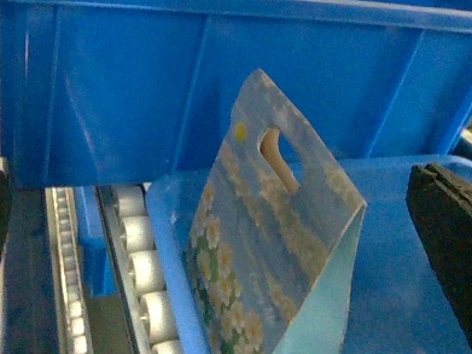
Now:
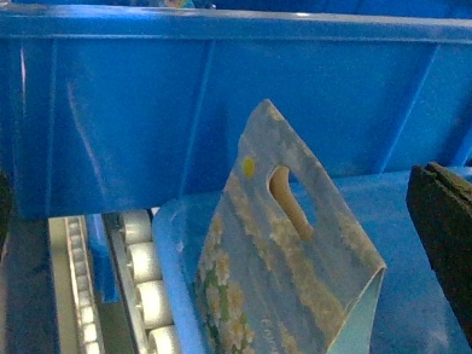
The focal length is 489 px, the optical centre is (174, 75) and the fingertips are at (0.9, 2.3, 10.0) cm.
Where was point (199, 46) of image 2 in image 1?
[196, 21]
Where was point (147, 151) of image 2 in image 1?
[143, 125]
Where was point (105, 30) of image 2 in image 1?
[108, 0]
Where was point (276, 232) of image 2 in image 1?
[265, 189]
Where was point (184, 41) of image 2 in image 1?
[181, 15]
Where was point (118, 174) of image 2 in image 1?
[114, 148]
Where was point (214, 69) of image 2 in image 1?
[209, 44]
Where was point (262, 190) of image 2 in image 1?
[253, 152]
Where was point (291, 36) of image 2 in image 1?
[284, 15]
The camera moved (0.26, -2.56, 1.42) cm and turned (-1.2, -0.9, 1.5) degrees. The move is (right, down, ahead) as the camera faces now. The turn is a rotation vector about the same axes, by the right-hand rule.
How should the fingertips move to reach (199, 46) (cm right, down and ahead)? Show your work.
Match in image 1: (196, 21)
Lens distortion: small
With the camera's turn undone = (196, 21) rotated by (1.2, 0.9, -1.5) degrees = (202, 10)
Parallax in y = 10 - 46 = -36 px
Pixels from centre = 10 - 75 = -65 px
Depth = (focal length * move down - pixels from centre * move ahead) / parallax = (489 * (-2.56) - (-65) * 1.42) / (-36) = (-1251.84 - (-92.3)) / (-36) = -1159.54 / (-36) = 32.2 cm
Right of the camera = (x - centre x) * depth / focal length = (199 - 174) * 32.2 / 489 = 1.6 cm
Down from the camera = (y - centre y) * depth / focal length = (46 - 75) * 32.2 / 489 = -1.9 cm
Offset = (right, down, depth) - fingertips = (1.6, -1.9, 32.2) - (0.9, 2.3, 10.0) = (0.7, -4.2, 22.2) cm
If I closed now, would that point be between the fingertips? no
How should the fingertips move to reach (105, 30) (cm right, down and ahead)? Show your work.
Match in image 1: (108, 0)
Lens distortion: small
With the camera's turn undone = (108, 0) rotated by (1.2, 0.9, -1.5) degrees = (114, -9)
Parallax in y = -9 - 30 = -39 px
Pixels from centre = -9 - 75 = -84 px
Depth = (focal length * move down - pixels from centre * move ahead) / parallax = (489 * (-2.56) - (-84) * 1.42) / (-39) = (-1251.84 - (-119.28)) / (-39) = -1132.56 / (-39) = 29.0 cm
Right of the camera = (x - centre x) * depth / focal length = (105 - 174) * 29.0 / 489 = -4.1 cm
Down from the camera = (y - centre y) * depth / focal length = (30 - 75) * 29.0 / 489 = -2.7 cm
Offset = (right, down, depth) - fingertips = (-4.1, -2.7, 29.0) - (0.9, 2.3, 10.0) = (-5.0, -5.0, 19.0) cm
If I closed now, would that point be between the fingertips? no
